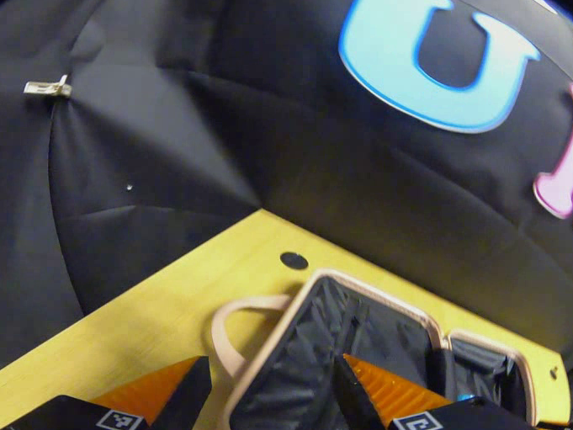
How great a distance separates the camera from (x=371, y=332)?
30.4 cm

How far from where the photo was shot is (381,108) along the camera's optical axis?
1.200ft

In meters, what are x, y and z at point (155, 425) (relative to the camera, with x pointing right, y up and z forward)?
(-0.047, -0.085, 0.059)

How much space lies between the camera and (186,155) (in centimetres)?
51.3

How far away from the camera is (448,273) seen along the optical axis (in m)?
0.463

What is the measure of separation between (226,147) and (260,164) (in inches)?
3.18

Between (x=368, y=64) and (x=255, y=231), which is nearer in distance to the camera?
(x=368, y=64)

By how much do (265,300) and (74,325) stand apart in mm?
257

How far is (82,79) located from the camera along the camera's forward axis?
33.9cm

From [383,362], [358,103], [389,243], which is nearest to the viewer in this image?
[383,362]

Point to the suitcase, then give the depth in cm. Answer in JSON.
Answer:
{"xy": [317, 375], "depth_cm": 23.0}

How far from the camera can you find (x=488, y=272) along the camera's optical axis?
1.370ft

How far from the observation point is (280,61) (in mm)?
378

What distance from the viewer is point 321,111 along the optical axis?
0.410 m

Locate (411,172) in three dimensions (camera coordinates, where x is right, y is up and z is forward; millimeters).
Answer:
(205, 82, 405)

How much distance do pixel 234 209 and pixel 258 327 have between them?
0.338 metres

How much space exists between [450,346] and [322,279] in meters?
0.231
